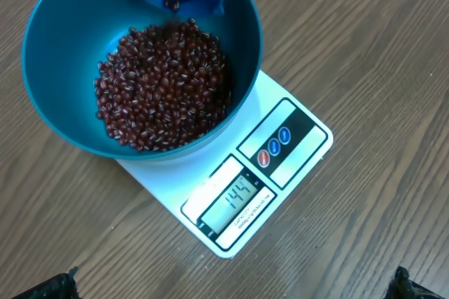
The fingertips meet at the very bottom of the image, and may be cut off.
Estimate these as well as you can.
**left or right of the gripper, the white scale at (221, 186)?**
left

**From the camera, how far is the white scale in centimeters? No need to be exact. Just the number.**
28

**As seen by the hand camera, should the hand move up or down to line up on the blue bowl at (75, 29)?**
up

**In the direction the gripper is pointing, how far off is the blue bowl in centimeters? No need to be exact. Just the number.**
21

**Need the left-right offset of the blue bowl wrt the fingertips. (in centimeters) No need to be exact.**
left by 13

